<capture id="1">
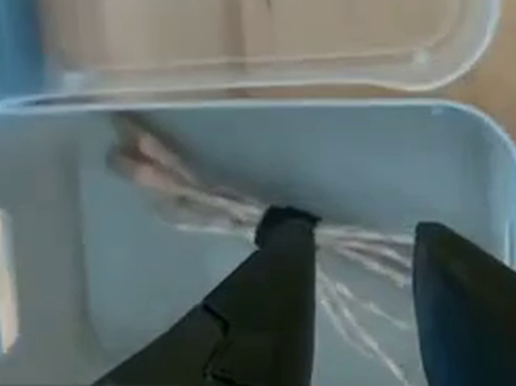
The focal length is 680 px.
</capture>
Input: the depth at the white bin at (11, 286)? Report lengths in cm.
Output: Along the camera's viewing axis, the white bin at (11, 286) is 27.6 centimeters out.
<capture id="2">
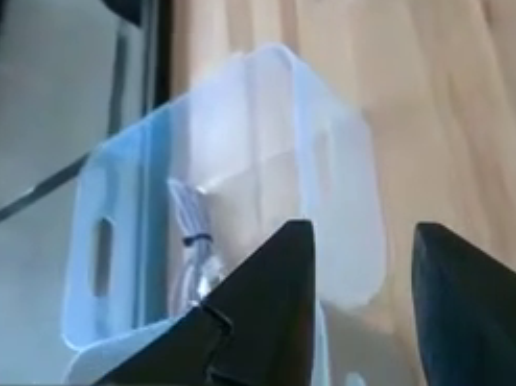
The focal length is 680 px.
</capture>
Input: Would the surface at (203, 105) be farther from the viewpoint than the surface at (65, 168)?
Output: No
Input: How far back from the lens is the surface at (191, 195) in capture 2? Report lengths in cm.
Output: The surface at (191, 195) in capture 2 is at a depth of 50.0 centimeters.
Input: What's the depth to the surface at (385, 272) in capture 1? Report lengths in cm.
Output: The surface at (385, 272) in capture 1 lies at roughly 28.0 centimeters from the camera.
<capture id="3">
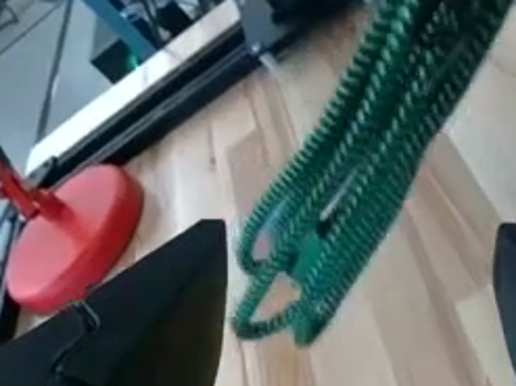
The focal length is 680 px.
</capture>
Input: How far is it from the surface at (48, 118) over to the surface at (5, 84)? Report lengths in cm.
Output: A string stretched from the surface at (48, 118) to the surface at (5, 84) would measure 115.6 centimeters.
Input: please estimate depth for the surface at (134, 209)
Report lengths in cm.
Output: The photo places the surface at (134, 209) at a depth of 61.9 centimeters.
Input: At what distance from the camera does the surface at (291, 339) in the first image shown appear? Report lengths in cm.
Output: The surface at (291, 339) in the first image shown lies at roughly 7.6 centimeters from the camera.
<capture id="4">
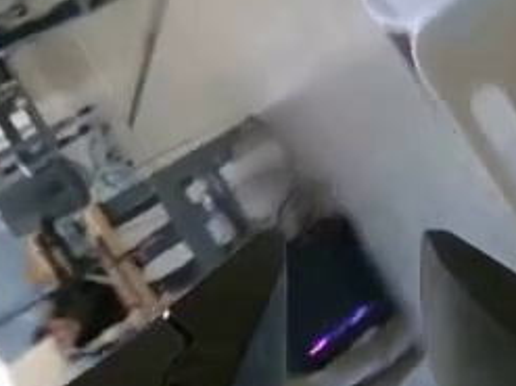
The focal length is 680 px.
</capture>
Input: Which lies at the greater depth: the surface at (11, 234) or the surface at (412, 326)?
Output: When the surface at (11, 234) and the surface at (412, 326) are compared by camera distance, the farther is the surface at (11, 234).
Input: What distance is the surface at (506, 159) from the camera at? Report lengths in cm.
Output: Seen from the camera, the surface at (506, 159) lies at a depth of 30.8 centimeters.
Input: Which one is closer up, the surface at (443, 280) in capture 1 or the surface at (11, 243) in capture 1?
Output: Comparing the surface at (443, 280) in capture 1 and the surface at (11, 243) in capture 1, the smaller distance from the camera belongs to the surface at (443, 280) in capture 1.
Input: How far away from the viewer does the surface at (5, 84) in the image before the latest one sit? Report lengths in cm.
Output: The camera is separated from the surface at (5, 84) in the image before the latest one by 458.8 centimeters.
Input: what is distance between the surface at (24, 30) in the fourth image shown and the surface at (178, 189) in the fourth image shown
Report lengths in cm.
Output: The surface at (24, 30) in the fourth image shown and the surface at (178, 189) in the fourth image shown sit about 139.8 centimeters from each other.
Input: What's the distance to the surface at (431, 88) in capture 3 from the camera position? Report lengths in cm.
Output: The surface at (431, 88) in capture 3 is at a depth of 9.5 centimeters.
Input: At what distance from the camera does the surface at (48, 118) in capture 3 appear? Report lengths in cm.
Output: In camera coordinates, the surface at (48, 118) in capture 3 has a depth of 364.1 centimeters.
